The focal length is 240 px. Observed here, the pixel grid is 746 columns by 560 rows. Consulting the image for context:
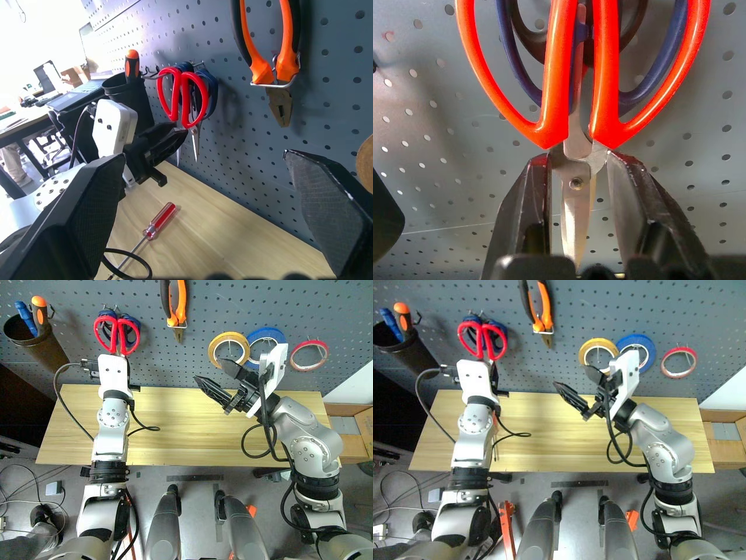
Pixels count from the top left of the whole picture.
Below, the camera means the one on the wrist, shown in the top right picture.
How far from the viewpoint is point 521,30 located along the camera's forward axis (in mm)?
101

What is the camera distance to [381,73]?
16.2cm

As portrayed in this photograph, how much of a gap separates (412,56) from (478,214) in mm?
157

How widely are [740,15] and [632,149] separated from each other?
97 mm

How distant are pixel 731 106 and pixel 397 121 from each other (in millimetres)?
240

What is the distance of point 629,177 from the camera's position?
81 millimetres

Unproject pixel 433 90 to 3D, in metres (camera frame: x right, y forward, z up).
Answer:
(-0.089, 0.164, 0.035)

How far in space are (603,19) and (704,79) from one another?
9.5 centimetres

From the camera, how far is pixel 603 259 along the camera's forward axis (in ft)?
0.828

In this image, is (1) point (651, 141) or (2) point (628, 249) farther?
(1) point (651, 141)

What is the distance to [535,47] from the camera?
3.96 inches

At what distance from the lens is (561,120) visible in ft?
0.293

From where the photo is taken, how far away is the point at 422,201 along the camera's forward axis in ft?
0.780

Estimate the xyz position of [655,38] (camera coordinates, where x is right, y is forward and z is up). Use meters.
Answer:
(0.053, 0.130, 0.057)

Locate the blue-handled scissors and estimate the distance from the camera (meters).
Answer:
(660,68), 0.101 meters

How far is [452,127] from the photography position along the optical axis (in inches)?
7.06

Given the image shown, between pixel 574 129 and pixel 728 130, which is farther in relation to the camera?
pixel 728 130

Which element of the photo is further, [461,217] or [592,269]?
[461,217]
